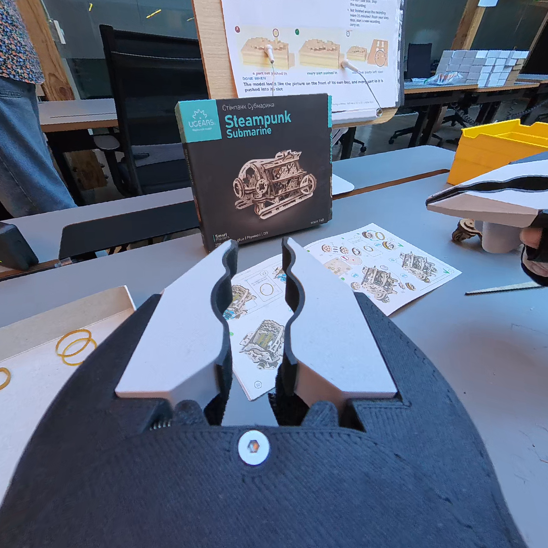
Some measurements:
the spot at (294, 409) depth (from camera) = 8.2 inches.
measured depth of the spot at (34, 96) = 33.0 inches.
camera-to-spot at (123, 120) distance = 39.2 inches.
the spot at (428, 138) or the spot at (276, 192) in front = The spot at (276, 192).
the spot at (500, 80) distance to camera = 102.7 inches.
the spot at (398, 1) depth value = 15.6 inches.
